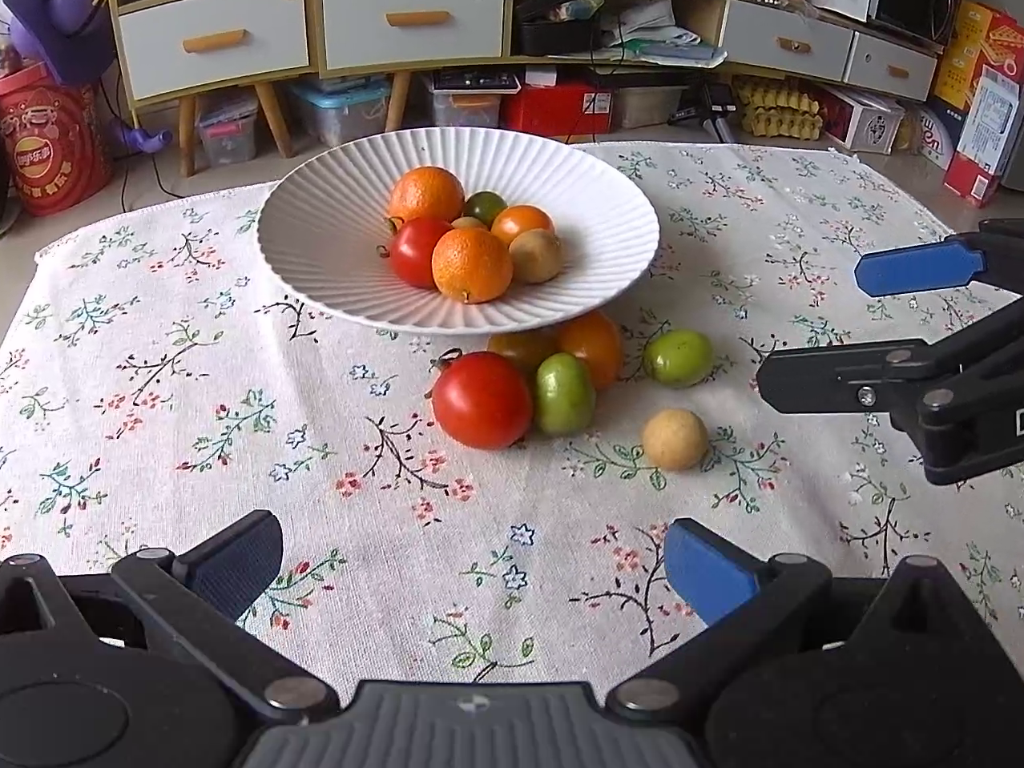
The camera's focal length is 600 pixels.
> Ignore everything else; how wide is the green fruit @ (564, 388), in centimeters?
roughly 2.3 centimeters
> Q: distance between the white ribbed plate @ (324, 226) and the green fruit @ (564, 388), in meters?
approx 0.161 meters
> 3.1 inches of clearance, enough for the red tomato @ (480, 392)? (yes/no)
Yes.
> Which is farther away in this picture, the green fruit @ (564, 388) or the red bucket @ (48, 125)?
The more distant is the red bucket.
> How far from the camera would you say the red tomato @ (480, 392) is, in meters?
0.221 meters.
